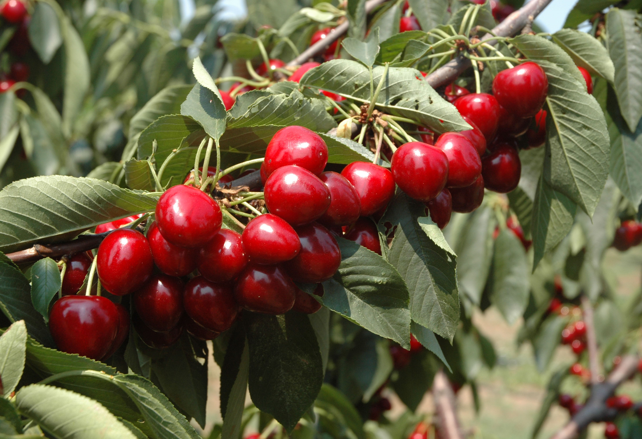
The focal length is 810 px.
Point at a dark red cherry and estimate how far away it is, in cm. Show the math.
Location: (84, 324)
Edges: (49, 318), (117, 331)
Apparent span = sqrt((117 - 49)^2 + (331 - 318)^2) = 69 px
Physical span ≈ 2.5 cm
Distance = focal length * physical span / apparent span = 810 * 2.5 / 69 = 29.3 cm
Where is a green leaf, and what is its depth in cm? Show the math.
Location: (391, 94)
Edges: (307, 71), (467, 124)
Apparent span = sqrt((467 - 307)^2 + (124 - 71)^2) = 169 px
Physical span ≈ 7.2 cm
Distance = focal length * physical span / apparent span = 810 * 7.2 / 169 = 34.5 cm
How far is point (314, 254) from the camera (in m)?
0.288
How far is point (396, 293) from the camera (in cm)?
30.2
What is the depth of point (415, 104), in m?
0.344
